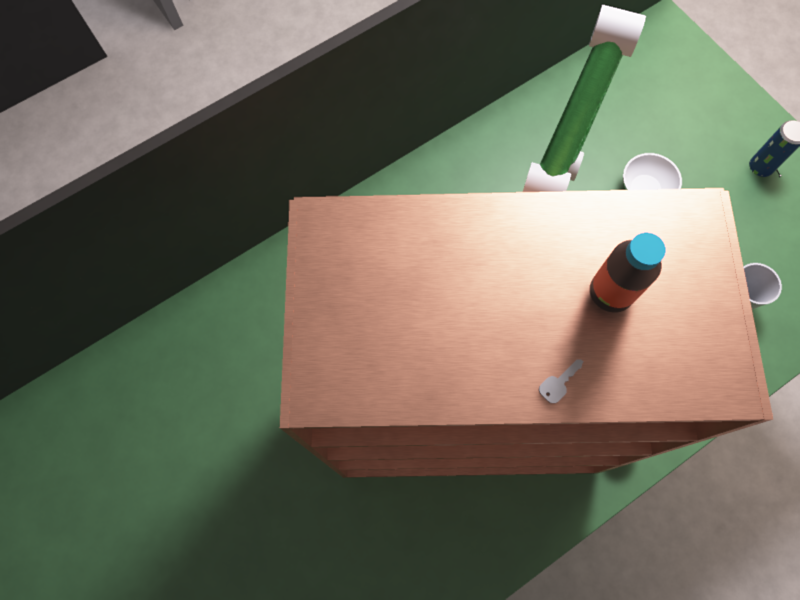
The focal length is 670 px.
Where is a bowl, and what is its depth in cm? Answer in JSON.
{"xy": [651, 173], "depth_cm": 139.7}
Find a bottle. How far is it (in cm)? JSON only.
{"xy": [628, 272], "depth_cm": 58.2}
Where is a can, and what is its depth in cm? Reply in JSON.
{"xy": [776, 149], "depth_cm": 131.1}
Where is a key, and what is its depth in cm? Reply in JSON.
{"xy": [558, 383], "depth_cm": 63.3}
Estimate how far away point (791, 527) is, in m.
2.059
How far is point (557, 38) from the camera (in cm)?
140.5
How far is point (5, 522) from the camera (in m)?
1.196
